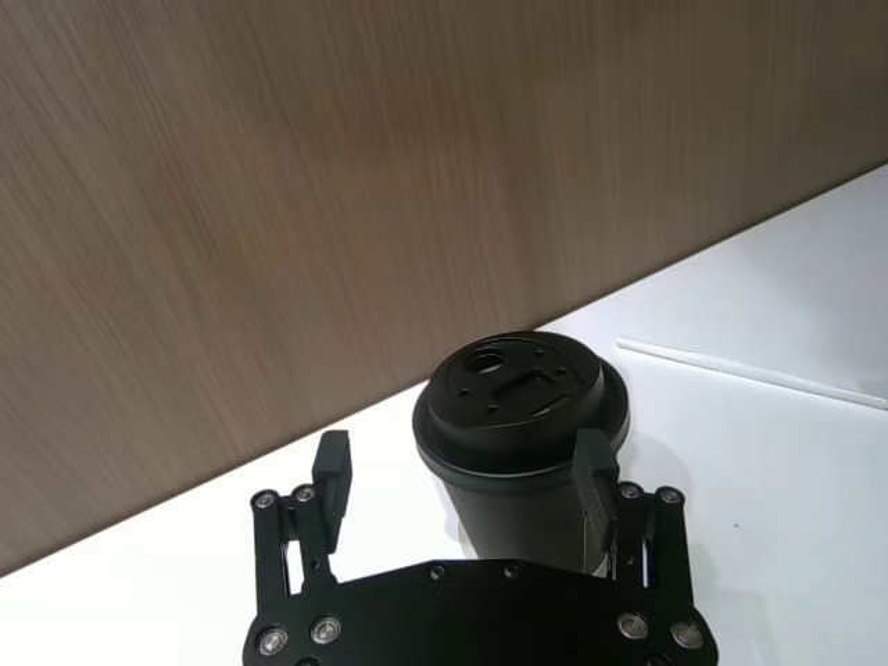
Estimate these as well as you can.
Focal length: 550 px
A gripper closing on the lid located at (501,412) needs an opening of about 8.1 cm.
